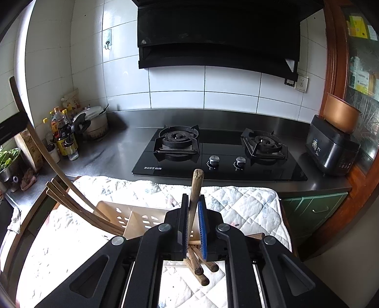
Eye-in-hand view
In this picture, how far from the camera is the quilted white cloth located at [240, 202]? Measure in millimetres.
Approximately 407 millimetres.
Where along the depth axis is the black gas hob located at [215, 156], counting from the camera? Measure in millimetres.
601 millimetres, roughly.
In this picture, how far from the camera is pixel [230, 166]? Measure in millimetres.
The camera is 601 millimetres from pixel [230, 166].
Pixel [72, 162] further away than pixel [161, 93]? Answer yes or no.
no
